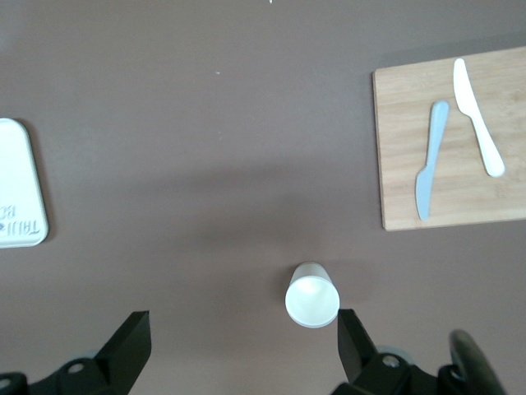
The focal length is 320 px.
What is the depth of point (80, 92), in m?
0.51
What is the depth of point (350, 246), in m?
0.51
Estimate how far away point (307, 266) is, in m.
0.51
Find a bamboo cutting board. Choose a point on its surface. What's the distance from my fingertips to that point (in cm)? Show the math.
Where the fingertips would meet: at (243, 314), depth ≈ 16.4 cm
Bamboo cutting board: at (466, 197), depth ≈ 46.9 cm
Forward = object depth − fingertip depth = 46.9 − 16.4 = 30.5 cm
Right of the fingertips ≈ 31.0 cm
Down from the fingertips ≈ -6.2 cm
Straight-line distance = √(forward² + right² + down²) = √(30.5² + 31.0² + (-6.2)²) = 43.9 cm
